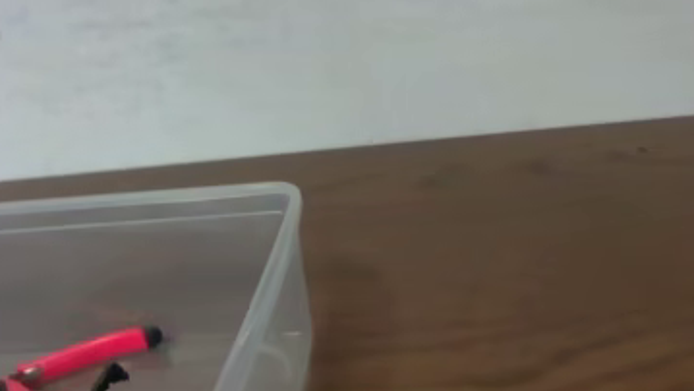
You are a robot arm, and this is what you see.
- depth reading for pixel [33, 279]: 40 cm
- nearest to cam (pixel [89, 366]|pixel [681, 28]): pixel [89, 366]
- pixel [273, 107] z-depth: 61 cm
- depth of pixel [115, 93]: 62 cm
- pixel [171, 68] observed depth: 60 cm
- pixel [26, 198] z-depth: 64 cm
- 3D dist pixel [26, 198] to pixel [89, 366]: 30 cm
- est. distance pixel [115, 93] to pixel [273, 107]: 15 cm
